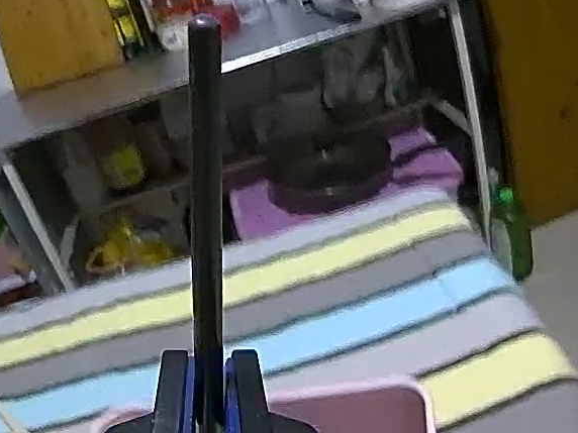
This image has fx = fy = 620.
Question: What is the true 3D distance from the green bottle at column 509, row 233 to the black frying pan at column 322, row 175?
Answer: Around 48.7 cm, point to point.

